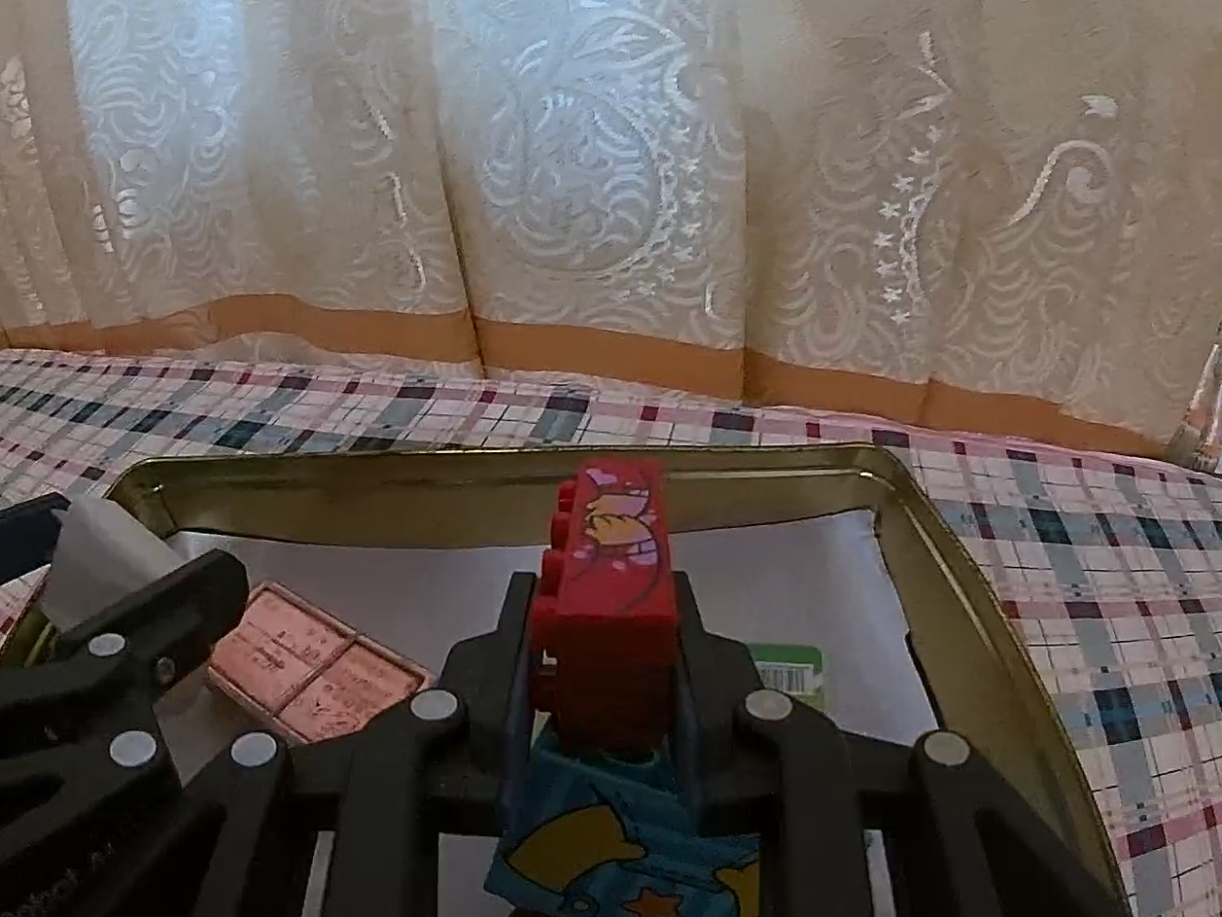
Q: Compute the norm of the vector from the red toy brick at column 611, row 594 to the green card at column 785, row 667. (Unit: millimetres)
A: I get 76 mm.
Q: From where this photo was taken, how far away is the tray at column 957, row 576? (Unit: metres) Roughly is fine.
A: About 0.15 m.
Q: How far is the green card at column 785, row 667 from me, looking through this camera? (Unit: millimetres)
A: I'd say 143 mm.
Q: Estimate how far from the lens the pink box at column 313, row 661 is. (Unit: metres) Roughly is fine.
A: It's about 0.15 m away.
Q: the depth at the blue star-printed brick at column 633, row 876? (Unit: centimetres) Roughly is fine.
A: Maybe 9 cm.
